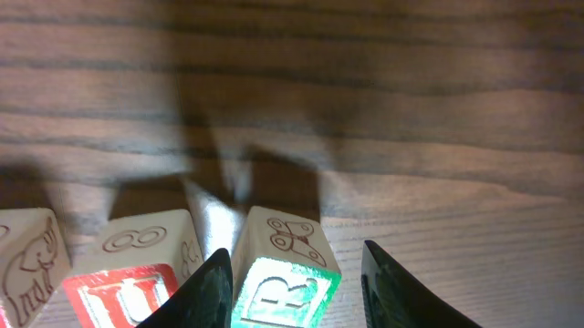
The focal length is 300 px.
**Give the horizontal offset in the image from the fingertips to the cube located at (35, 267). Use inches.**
For the cube located at (35, 267): 3.1 in to the left.

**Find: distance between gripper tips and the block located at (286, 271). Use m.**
That's about 0.008 m.

